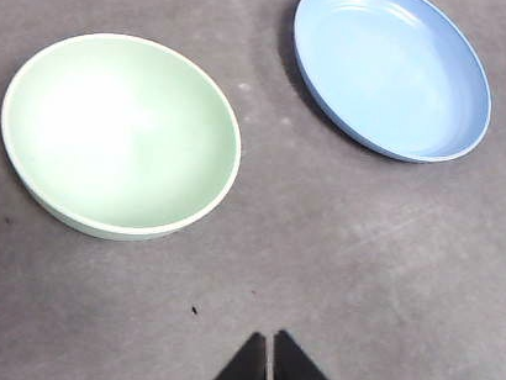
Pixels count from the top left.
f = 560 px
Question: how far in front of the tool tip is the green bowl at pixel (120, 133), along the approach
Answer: Roughly 10.8 inches

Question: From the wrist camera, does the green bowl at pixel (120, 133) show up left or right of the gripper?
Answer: Left

